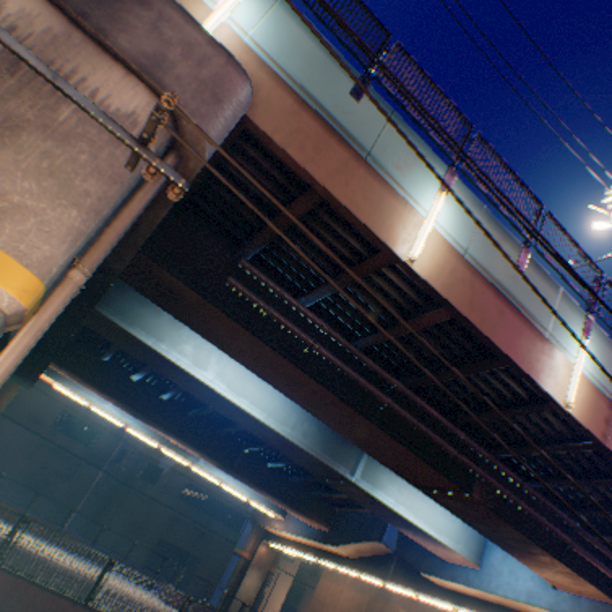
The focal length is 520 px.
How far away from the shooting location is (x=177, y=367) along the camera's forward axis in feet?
53.5

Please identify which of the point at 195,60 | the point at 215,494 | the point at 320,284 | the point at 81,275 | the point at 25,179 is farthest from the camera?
the point at 215,494

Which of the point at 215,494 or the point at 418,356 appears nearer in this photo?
the point at 418,356

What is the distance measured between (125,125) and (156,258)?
4455 millimetres

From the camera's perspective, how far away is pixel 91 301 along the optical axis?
11.9m

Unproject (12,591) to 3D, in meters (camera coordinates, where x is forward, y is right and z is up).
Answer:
(12.32, -7.14, -6.98)

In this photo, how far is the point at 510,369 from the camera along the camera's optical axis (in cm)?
1130

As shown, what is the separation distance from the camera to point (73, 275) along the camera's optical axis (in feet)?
20.8

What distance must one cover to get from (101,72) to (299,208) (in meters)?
4.04

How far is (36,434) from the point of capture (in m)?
41.7

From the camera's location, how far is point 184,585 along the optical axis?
4546 cm

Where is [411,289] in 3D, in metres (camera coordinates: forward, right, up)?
(10.76, 2.20, 0.30)

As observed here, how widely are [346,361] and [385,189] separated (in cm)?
459

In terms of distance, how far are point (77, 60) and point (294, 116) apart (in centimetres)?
361

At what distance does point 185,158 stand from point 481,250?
6292 millimetres

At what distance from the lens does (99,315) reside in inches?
610

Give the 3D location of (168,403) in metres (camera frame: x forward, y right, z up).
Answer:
(26.67, -7.10, -5.11)

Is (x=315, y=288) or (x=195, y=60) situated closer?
(x=195, y=60)

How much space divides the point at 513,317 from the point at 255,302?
550 cm

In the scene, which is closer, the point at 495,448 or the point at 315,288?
the point at 315,288

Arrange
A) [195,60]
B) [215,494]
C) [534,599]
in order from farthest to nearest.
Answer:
[215,494], [534,599], [195,60]

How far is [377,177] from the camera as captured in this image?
9.71 m

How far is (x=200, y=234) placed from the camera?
1144 centimetres
